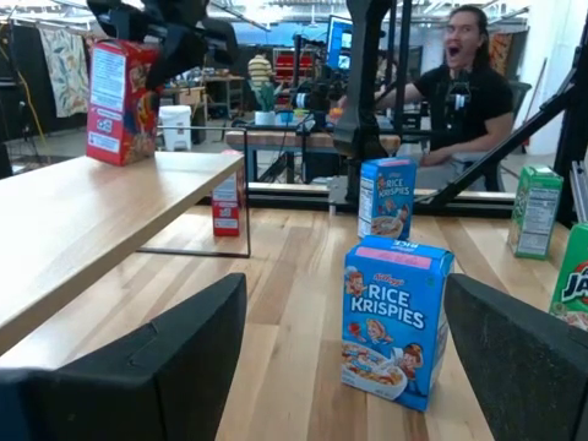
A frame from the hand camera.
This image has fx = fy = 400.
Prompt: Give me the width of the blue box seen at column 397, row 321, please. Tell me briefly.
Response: 73 millimeters, roughly.

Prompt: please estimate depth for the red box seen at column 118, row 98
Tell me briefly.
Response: About 416 millimeters.

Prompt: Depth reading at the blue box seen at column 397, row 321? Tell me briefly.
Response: Around 292 millimeters.

